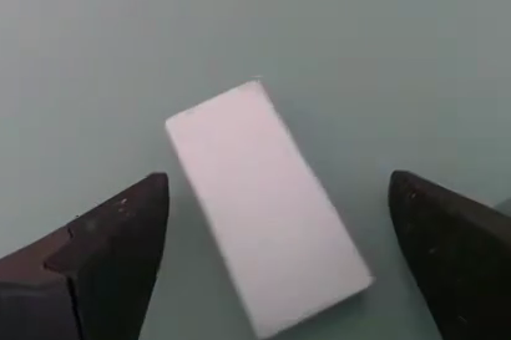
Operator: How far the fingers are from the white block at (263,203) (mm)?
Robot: 16 mm.
